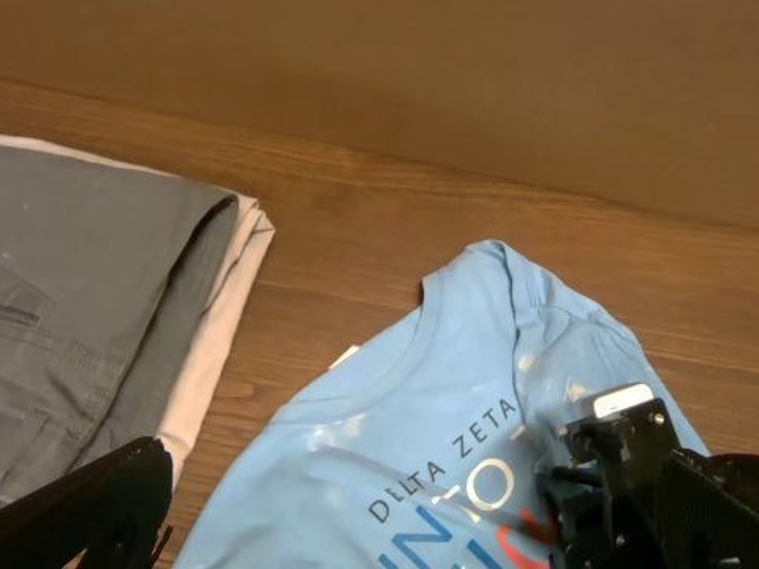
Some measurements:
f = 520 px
Prompt: Someone directly behind the camera, looking where it looks, wants to face the grey trousers seen at <65, 247>. Should they turn left or right?
Response: left

Prompt: If the camera were level and pointing due north, would the white cloth seen at <192, 392> be toward the west or east?
Response: west

